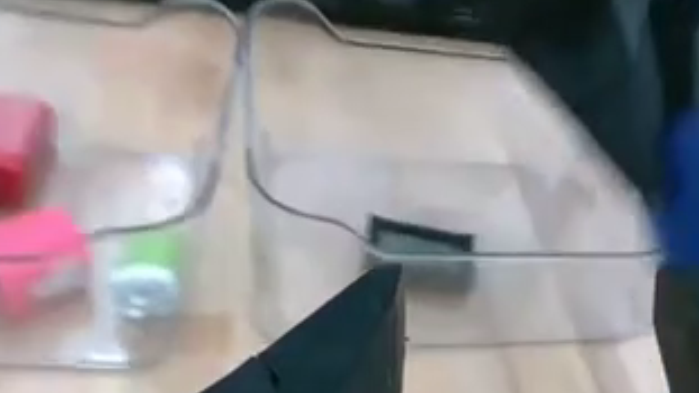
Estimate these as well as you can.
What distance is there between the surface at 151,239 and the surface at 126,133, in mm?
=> 124 mm
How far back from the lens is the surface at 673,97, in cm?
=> 20.4 cm
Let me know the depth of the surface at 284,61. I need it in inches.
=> 21.4 in
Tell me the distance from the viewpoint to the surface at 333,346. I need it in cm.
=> 7.9 cm
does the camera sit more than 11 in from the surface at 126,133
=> yep
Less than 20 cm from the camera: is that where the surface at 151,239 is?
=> nope
